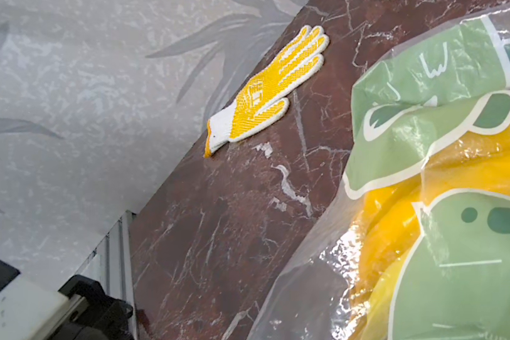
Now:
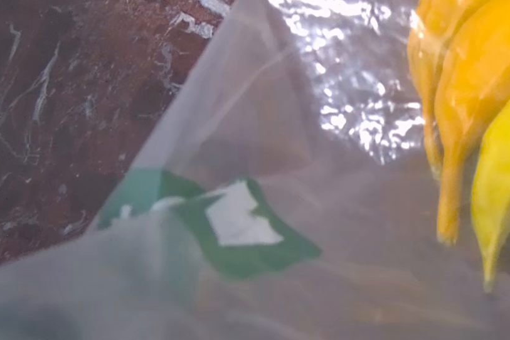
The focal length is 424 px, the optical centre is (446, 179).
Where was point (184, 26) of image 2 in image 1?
[274, 205]
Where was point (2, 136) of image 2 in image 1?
[191, 273]
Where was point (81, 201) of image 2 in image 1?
[220, 306]
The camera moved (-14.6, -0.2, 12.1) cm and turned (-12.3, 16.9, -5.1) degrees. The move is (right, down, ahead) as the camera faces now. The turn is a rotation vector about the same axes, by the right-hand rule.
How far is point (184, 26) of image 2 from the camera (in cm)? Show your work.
Same point in image 1: (274, 205)
Lens distortion: small, but non-square pixels can throw off triangulation
Estimated depth ≈ 24.3 cm
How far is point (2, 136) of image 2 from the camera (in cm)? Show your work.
Same point in image 1: (191, 273)
Lens distortion: small, but non-square pixels can throw off triangulation
Estimated depth ≈ 25.3 cm
